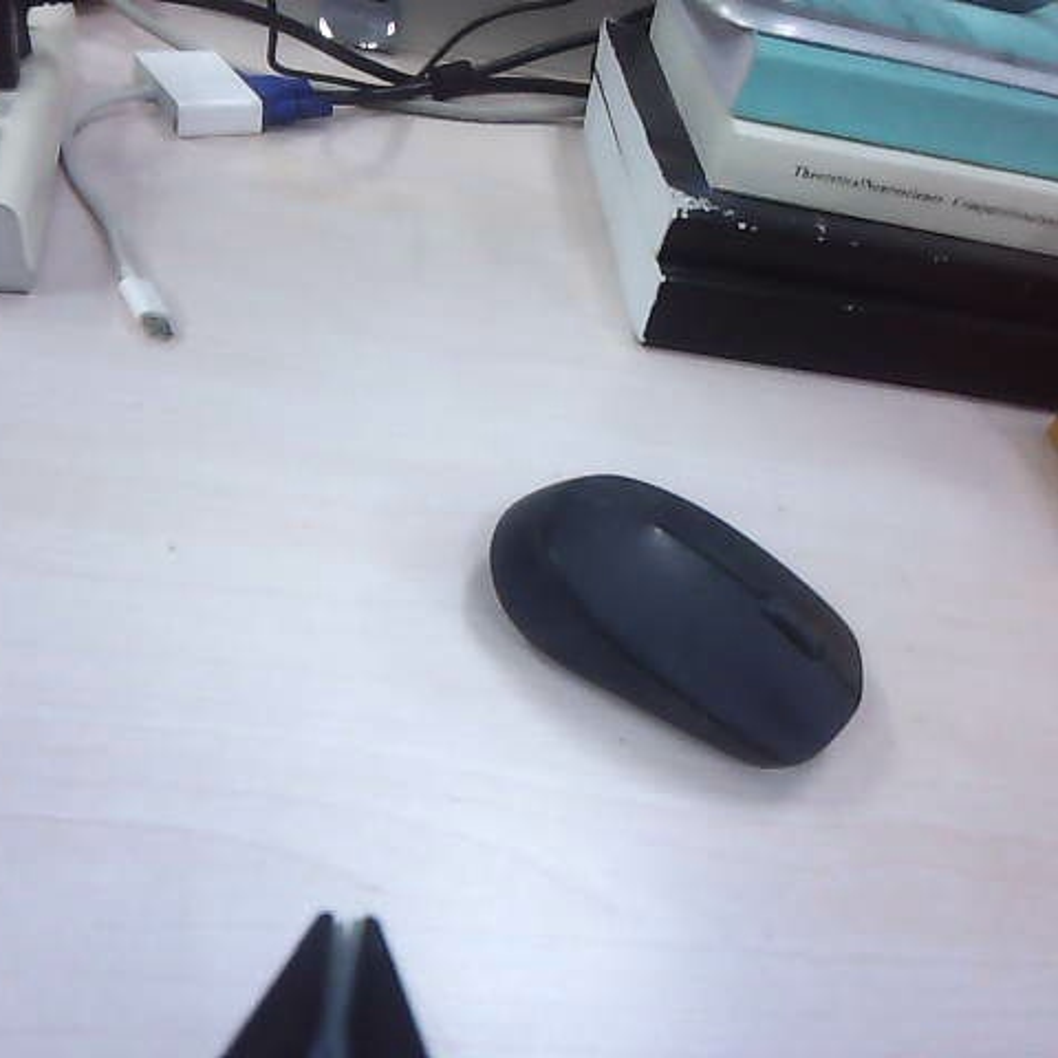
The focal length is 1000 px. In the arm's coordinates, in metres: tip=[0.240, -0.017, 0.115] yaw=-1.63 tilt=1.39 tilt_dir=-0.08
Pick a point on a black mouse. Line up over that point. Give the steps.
Black mouse: at (677, 620)
Going straight down, the gripper lands: below the picture
Gap right in the picture ≈ 0.069 m
Gap up in the picture ≈ 0.113 m
Picture right, in the arm's axes = (cos(yaw), sin(yaw)) = (cos(-1.63), sin(-1.63)) = (-0.059, -0.998)
Picture up, in the arm's axes = (-sin(yaw), cos(yaw)) = (0.998, -0.059)
Move = gap right × picture right + gap up × picture up = 0.069 × (-0.059, -0.998) + 0.113 × (0.998, -0.059) = (0.109, -0.076) m
Goal = tip + move = (0.240, -0.017) + (0.109, -0.076) = (0.349, -0.093) m
Distance to move = √(0.109² + (-0.076)²) = 0.133 m
Lined up already (within 0.02 m)? 0.133 ≥ 0.02, so no
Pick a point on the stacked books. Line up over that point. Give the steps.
Stacked books: at (867, 199)
Going straight down, the gripper lands: below the picture
Gap right in the picture ≈ 0.162 m
Gap up in the picture ≈ 0.308 m
Picture right, in the arm's axes = (cos(yaw), sin(yaw)) = (cos(-1.63), sin(-1.63)) = (-0.059, -0.998)
Picture up, in the arm's axes = (-sin(yaw), cos(yaw)) = (0.998, -0.059)
Move = gap right × picture right + gap up × picture up = 0.162 × (-0.059, -0.998) + 0.308 × (0.998, -0.059) = (0.298, -0.180) m
Goal = tip + move = (0.240, -0.017) + (0.298, -0.180) = (0.538, -0.197) m
Distance to move = √(0.298² + (-0.180)²) = 0.348 m
Lined up already (within 0.02 m)? 0.348 ≥ 0.02, so no
